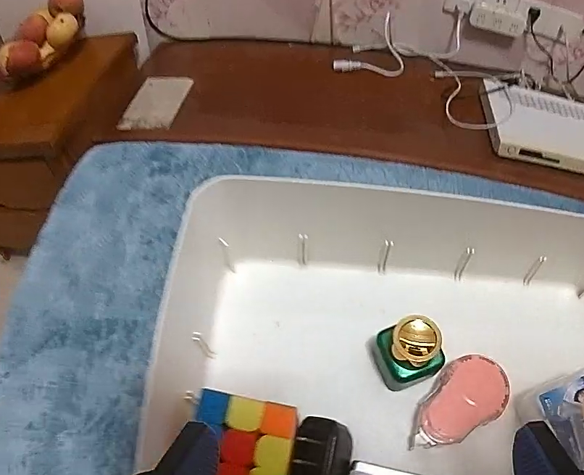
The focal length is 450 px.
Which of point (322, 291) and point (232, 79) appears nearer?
point (322, 291)

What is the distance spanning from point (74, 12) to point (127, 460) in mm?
1007

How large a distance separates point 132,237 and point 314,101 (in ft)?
2.178

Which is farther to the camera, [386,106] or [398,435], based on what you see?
[386,106]

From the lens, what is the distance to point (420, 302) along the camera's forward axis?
0.313 m

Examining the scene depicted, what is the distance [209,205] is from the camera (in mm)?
274

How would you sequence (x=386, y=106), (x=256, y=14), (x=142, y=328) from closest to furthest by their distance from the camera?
(x=142, y=328) → (x=386, y=106) → (x=256, y=14)

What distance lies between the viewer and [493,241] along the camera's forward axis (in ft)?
0.953

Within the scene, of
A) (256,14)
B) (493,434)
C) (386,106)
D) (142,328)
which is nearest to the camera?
(493,434)

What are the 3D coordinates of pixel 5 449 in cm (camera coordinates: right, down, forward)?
(-22.1, 14.1, 25.3)

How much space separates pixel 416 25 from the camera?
974 mm

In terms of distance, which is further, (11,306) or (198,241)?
(11,306)

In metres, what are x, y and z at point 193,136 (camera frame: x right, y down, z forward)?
(-0.200, -0.205, 0.872)

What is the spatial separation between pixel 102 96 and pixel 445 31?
0.800 metres

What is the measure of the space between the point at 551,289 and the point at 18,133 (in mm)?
919

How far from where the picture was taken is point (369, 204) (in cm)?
27.9

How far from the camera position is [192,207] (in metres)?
0.258

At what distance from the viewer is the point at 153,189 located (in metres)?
0.381

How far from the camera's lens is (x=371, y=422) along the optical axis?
26.4 cm

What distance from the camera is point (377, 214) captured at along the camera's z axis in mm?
284

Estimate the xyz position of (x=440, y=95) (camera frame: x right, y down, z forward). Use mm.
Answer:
(323, -333, 942)

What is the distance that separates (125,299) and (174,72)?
85.2 centimetres

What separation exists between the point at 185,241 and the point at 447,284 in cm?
19.4
